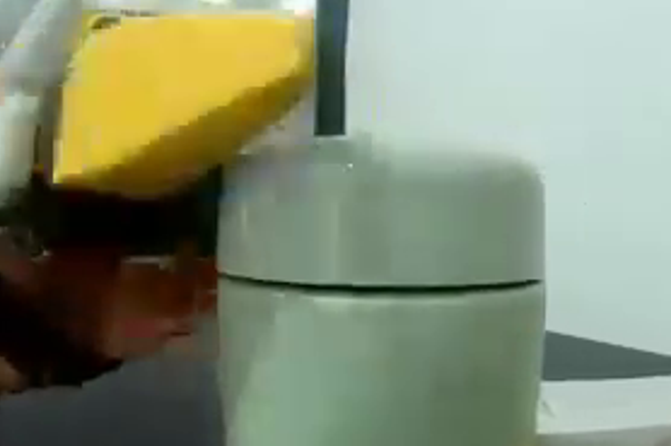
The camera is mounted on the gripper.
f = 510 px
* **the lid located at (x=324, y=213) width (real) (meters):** 0.02
